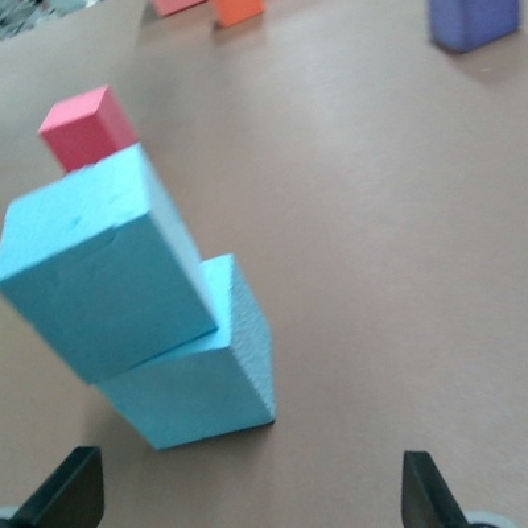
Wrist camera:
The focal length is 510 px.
Move the jaws to point at the bottom block at (205, 376): how far each way (centimetres)? Tell me briefly.

Adjust 2.6 cm to the left and 0.9 cm up.

How far does the top block at (102, 263) sit to either side of the jaws (centimetres)? Tell me briefly.

5.5 cm to the left, roughly.

How far does the arm still need to advance before the fingertips are even with the top block at (102, 263) (centimetres)? Tell me briefly.

Estimated 2.1 cm.

What's the approach distance from the fingertips to the bottom block at (205, 376) (centimetres)? Tell me briefly.

About 5.9 cm.

vertical gripper-frame offset to the top block at (102, 263) (centimetres)? Tell me briefly.

6.2 cm up relative to the gripper axis.

